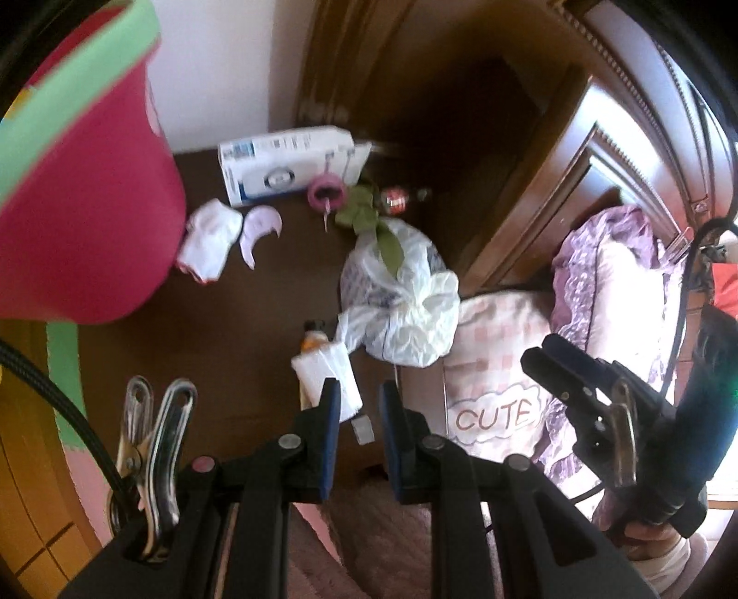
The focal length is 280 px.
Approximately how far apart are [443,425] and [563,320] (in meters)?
0.191

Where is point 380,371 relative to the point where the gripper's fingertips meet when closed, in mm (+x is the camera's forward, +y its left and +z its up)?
(180, -23, -37)

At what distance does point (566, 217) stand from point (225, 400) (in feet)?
1.277

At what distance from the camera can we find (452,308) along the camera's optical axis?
289mm

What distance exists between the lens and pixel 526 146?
0.549ft

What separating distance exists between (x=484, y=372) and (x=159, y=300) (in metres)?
0.375

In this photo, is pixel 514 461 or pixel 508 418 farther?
pixel 508 418

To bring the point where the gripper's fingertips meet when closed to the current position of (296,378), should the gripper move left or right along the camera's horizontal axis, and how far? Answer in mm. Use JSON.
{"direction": "left", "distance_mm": 68}

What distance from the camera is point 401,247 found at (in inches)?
11.00

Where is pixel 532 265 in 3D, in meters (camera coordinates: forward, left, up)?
(0.274, -0.196, 0.049)

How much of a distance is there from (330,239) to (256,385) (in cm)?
17.8

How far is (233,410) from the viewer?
0.258m

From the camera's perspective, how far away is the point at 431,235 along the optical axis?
1.040 feet

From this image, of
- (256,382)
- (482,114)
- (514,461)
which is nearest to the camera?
(514,461)

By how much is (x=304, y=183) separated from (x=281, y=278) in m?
0.106

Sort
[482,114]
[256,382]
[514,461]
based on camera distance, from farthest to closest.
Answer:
1. [256,382]
2. [482,114]
3. [514,461]

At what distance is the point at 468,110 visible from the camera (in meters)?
0.211

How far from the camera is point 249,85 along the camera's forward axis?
7.82 inches

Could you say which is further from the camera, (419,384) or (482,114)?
(419,384)

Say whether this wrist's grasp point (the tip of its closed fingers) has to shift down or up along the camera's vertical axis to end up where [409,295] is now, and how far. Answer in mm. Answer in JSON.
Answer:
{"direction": "up", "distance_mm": 47}

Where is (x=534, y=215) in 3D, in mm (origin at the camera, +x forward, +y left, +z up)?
(206, -155, 82)

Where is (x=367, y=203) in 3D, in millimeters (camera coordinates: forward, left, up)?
(300, -8, 117)

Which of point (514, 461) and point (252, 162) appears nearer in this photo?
point (514, 461)

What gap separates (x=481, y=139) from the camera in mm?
212

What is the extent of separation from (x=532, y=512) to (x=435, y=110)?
31.4 cm

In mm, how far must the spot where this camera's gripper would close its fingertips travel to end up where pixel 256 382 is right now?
184

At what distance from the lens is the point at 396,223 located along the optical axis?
0.294m
